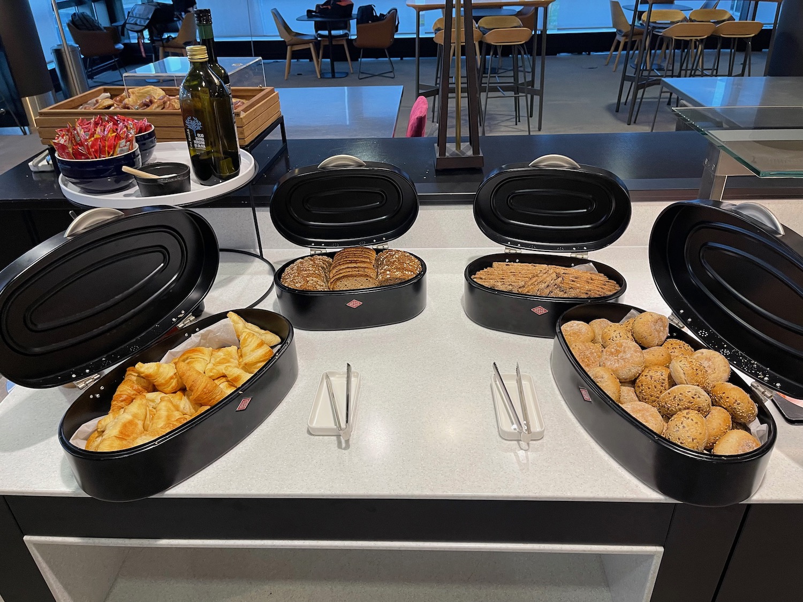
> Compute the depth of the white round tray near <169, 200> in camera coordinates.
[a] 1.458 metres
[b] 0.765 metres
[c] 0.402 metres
a
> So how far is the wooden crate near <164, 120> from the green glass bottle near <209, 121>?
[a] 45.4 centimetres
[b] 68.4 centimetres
a
